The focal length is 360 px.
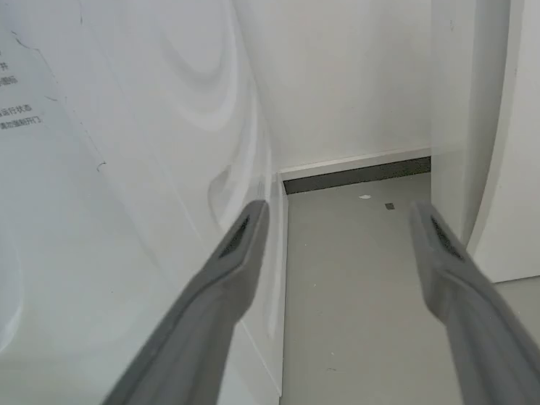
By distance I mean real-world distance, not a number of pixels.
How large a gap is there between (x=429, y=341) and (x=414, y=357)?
3.4 centimetres

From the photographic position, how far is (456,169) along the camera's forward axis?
18.40 inches

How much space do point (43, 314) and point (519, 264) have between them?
0.57 m

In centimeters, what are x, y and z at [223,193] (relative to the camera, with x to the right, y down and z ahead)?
(-4.8, -0.9, 39.4)

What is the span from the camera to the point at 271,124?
2.450 feet

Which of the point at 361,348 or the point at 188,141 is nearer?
the point at 188,141

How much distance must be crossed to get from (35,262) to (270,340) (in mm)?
292

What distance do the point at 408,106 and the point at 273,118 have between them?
27.8 cm

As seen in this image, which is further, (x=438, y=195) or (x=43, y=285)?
(x=438, y=195)

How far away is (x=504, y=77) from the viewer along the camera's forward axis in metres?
0.34

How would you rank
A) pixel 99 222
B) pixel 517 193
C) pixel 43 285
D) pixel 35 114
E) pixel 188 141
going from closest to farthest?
pixel 35 114
pixel 99 222
pixel 43 285
pixel 188 141
pixel 517 193

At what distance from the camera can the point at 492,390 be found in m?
0.06

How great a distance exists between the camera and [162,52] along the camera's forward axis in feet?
0.98

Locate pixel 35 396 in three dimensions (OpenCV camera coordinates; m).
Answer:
(-0.229, 0.191, 0.387)

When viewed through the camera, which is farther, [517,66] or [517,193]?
[517,193]

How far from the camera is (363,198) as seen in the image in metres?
0.77

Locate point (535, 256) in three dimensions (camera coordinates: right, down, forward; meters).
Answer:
(0.385, 0.080, 0.462)

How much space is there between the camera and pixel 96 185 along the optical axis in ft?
0.71

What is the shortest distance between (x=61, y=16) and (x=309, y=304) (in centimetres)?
51.6

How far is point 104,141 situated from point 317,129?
57.8 centimetres

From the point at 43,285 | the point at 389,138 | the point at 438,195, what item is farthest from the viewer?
the point at 389,138

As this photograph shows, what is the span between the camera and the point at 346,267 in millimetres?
638

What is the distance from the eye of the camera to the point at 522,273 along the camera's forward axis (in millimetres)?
490
